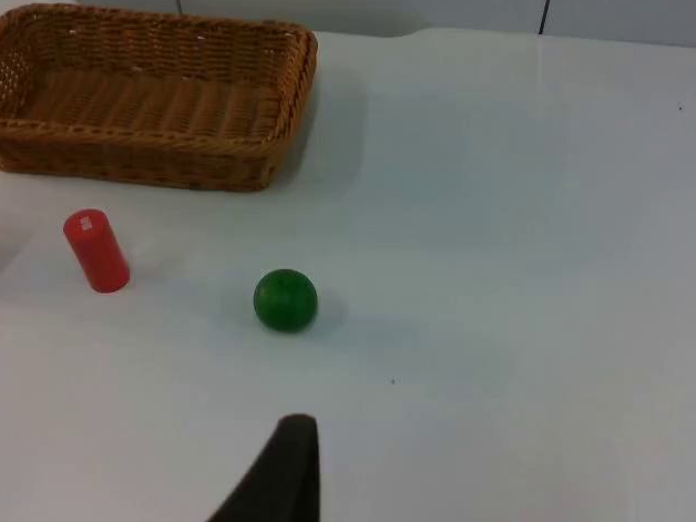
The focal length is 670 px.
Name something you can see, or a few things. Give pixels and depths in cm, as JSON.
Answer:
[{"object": "cylinder", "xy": [98, 253], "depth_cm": 46.5}, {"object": "ball", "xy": [285, 302], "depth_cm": 44.7}, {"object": "basket", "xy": [151, 94], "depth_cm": 65.8}]

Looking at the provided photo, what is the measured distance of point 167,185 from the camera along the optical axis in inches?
22.41

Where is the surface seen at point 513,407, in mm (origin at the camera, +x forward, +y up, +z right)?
(434, -94, 107)

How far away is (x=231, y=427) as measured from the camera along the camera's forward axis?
1.396 ft

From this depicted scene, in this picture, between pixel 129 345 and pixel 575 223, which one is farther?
pixel 575 223

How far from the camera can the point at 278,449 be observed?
10.0 centimetres

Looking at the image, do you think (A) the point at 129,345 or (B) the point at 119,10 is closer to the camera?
(A) the point at 129,345

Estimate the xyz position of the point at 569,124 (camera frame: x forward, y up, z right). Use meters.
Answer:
(0.625, 0.125, 0.202)

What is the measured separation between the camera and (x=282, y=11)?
764 millimetres

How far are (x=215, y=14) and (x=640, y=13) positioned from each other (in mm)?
457

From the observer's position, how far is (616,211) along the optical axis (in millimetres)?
552

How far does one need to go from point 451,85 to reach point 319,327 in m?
0.313

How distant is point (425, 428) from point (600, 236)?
223mm

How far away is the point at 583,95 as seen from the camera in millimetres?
654

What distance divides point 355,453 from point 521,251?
0.211 metres

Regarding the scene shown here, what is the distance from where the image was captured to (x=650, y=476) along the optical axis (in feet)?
1.326

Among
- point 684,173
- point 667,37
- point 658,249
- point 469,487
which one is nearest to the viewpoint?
point 469,487

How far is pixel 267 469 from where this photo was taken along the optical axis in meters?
0.093
